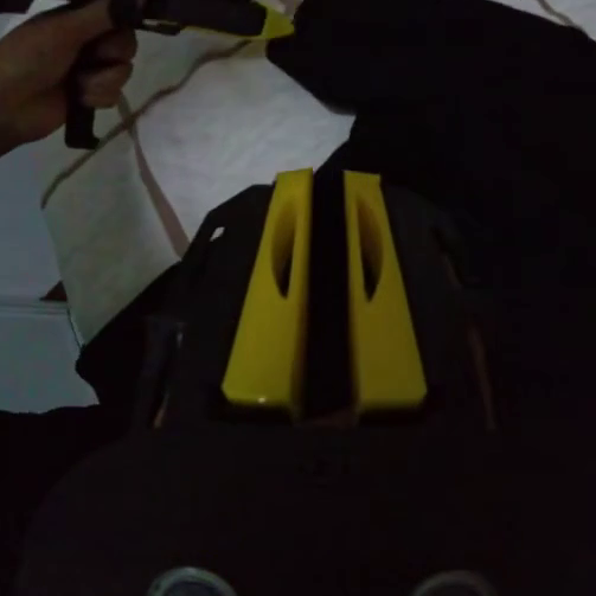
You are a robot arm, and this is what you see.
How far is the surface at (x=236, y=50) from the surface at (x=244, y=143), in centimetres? Straight line: 12 cm.
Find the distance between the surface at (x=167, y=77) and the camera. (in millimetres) I'd estimate 306 mm.
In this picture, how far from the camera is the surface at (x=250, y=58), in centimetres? Roughly 28 cm from the viewpoint.
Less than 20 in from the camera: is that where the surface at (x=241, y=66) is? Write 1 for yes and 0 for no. 1
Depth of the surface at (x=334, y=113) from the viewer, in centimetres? That's 26 cm.
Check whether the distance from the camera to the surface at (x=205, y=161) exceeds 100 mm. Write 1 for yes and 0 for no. 1
